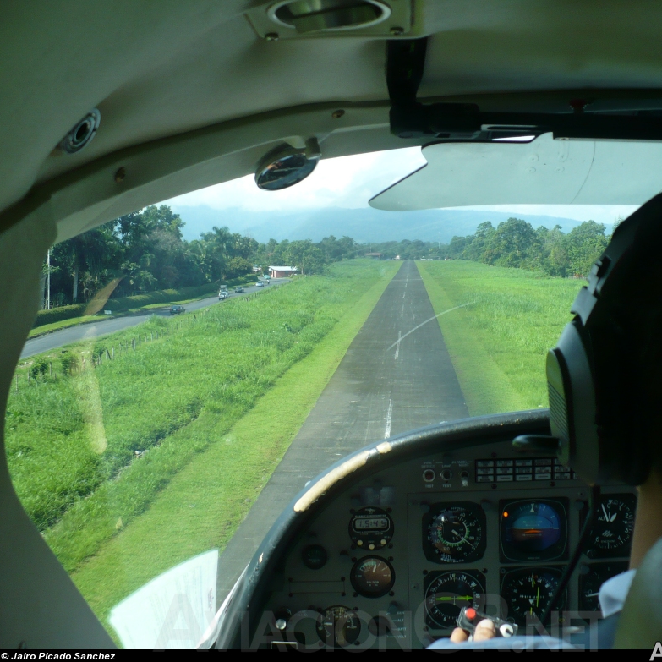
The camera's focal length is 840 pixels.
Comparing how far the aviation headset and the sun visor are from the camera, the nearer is the aviation headset.
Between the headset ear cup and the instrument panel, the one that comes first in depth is the headset ear cup.
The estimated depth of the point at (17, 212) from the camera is 62.4 centimeters.
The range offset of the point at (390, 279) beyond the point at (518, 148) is 18.6 centimeters.
